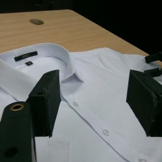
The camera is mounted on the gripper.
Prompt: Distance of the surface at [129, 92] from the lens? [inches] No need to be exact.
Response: 4in

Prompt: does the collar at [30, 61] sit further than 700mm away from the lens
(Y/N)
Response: N

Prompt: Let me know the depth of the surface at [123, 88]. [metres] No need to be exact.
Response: 0.35m

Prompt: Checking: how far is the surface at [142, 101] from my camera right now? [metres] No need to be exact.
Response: 0.08m

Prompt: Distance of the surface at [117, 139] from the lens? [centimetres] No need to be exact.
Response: 24cm

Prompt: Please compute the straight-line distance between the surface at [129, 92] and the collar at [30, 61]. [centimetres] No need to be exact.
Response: 28cm

